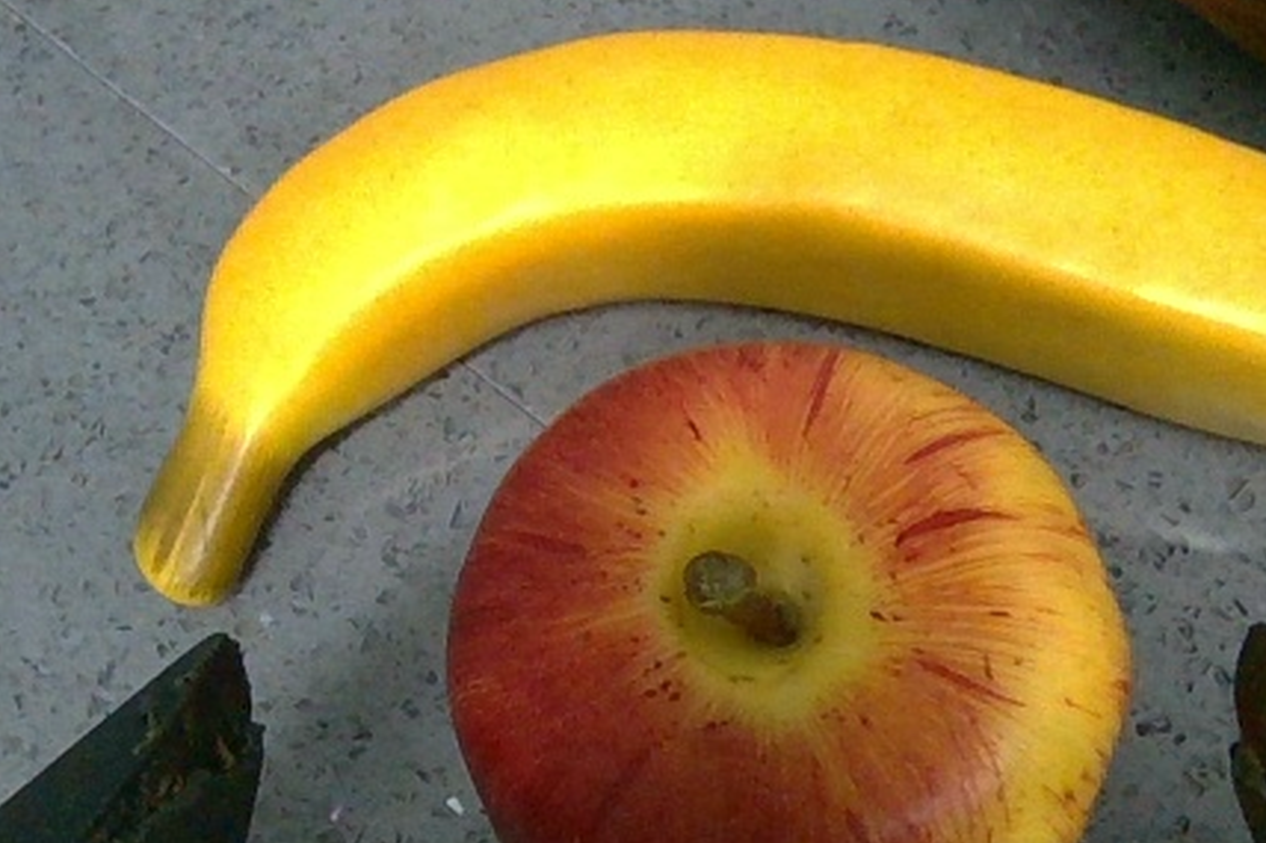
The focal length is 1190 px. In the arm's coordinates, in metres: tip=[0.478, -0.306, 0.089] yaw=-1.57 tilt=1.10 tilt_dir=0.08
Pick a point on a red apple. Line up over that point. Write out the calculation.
Red apple: pixel (794, 667)
Spot straight below the gripper: (717, 666)
Gap right in the image ~ 0.007 m
Gap up in the image ~ 0.000 m
Image right, in the arm's axes = (cos(yaw), sin(yaw)) = (cos(-1.57), sin(-1.57)) = (0.001, -1.000)
Image up, in the arm's axes = (-sin(yaw), cos(yaw)) = (1.000, 0.001)
Move = gap right * image right + gap up * image up = 0.007 * (0.001, -1.000) + 0.000 * (1.000, 0.001) = (0.000, -0.007) m
Goal = tip + move = (0.478, -0.306) + (0.000, -0.007) = (0.478, -0.313) m
Length of the move = sqrt(0.000**2 + (-0.007)**2) = 0.007 m
Lined up before moving (within 0.02 m)? 0.007 < 0.02, so yes
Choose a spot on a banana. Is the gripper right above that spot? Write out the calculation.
Banana: pixel (847, 220)
Spot straight below the gripper: (717, 666)
Gap right in the image ~ 0.020 m
Gap up in the image ~ 0.074 m
Image right, in the arm's axes = (cos(yaw), sin(yaw)) = (cos(-1.57), sin(-1.57)) = (0.001, -1.000)
Image up, in the arm's axes = (-sin(yaw), cos(yaw)) = (1.000, 0.001)
Move = gap right * image right + gap up * image up = 0.020 * (0.001, -1.000) + 0.074 * (1.000, 0.001) = (0.074, -0.020) m
Goal = tip + move = (0.478, -0.306) + (0.074, -0.020) = (0.552, -0.326) m
Length of the move = sqrt(0.074**2 + (-0.020)**2) = 0.077 m
Lined up (within 0.02 m)? 0.077 >= 0.02, so no
